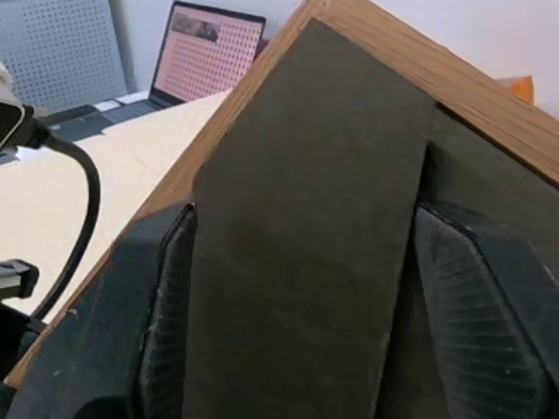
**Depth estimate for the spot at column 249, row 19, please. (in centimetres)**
91.1 cm from the camera.

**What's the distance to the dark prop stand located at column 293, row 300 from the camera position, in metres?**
Approximately 0.105 m.

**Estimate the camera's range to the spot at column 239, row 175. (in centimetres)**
The depth is 11.4 cm.

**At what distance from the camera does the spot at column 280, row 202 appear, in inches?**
4.3 in, roughly.

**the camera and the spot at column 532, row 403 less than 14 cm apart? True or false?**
True

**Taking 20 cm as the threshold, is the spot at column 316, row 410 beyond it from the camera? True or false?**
False

